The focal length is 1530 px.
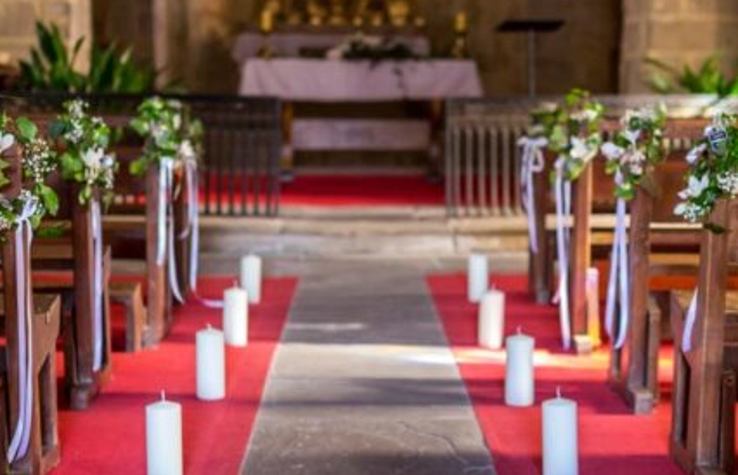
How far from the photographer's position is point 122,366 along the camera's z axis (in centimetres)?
609

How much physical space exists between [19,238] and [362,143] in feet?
30.1

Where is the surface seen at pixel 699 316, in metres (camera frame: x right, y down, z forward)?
(0.96, 0.23, 4.47)

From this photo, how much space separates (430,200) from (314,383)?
17.8ft

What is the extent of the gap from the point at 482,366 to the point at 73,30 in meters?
6.46

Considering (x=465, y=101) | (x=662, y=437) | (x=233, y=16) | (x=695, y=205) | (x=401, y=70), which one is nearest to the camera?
(x=695, y=205)

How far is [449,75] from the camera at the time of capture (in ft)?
42.5

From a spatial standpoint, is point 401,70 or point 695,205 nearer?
point 695,205

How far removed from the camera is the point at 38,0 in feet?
37.6

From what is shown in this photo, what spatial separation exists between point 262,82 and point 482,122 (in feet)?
10.8

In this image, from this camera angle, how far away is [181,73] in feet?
50.7

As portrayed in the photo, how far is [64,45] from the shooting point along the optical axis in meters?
11.1

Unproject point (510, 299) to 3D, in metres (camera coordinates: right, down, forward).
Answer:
(0.73, 0.32, 7.96)

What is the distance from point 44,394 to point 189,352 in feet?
5.88

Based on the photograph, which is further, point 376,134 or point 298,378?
point 376,134

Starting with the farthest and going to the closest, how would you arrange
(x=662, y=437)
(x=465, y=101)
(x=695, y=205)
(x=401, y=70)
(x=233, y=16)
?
(x=233, y=16) > (x=401, y=70) > (x=465, y=101) > (x=662, y=437) > (x=695, y=205)

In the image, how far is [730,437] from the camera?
437cm

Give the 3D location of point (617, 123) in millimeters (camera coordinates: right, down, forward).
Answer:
(1015, -463, 6263)

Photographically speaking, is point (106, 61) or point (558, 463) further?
point (106, 61)

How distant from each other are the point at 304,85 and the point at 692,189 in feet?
28.7

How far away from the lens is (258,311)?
24.5 ft

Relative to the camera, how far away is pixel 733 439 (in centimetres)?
436

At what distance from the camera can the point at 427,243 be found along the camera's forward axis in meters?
9.50
